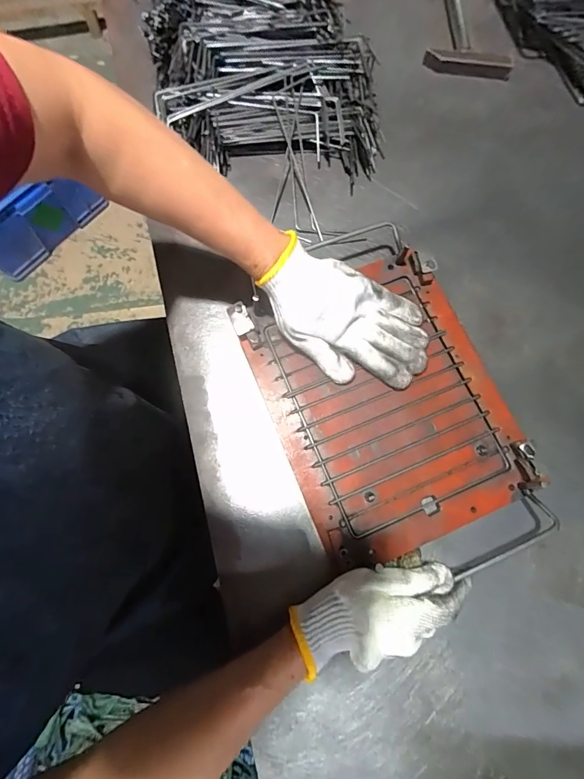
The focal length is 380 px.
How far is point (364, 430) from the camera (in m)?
0.40
